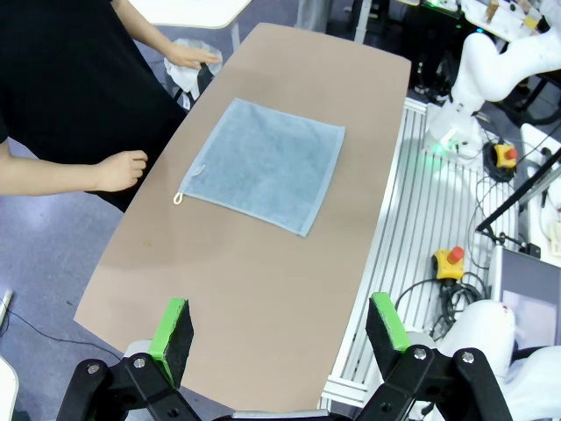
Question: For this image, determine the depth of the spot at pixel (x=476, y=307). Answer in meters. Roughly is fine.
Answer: 0.44 meters

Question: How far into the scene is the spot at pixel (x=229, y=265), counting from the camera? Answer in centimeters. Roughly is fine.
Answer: 70 centimeters

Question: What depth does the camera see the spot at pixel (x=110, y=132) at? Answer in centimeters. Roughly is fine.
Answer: 71 centimeters

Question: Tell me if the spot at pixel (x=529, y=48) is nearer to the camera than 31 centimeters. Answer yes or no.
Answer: No

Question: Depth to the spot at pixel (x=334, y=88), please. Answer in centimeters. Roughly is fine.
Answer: 93 centimeters

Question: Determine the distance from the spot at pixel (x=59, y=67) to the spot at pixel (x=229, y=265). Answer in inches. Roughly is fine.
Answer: 23 inches

